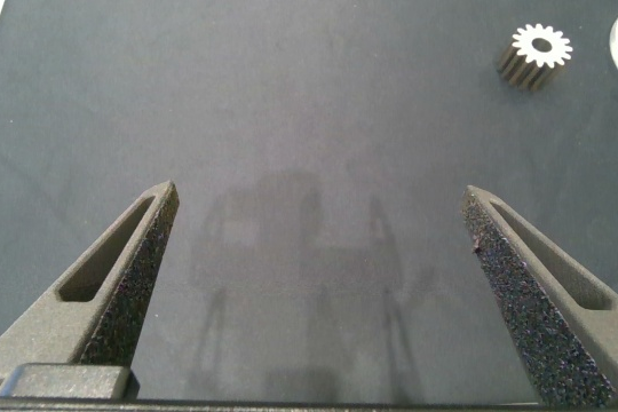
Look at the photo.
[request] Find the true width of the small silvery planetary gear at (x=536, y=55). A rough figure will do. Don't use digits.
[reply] Four centimetres.
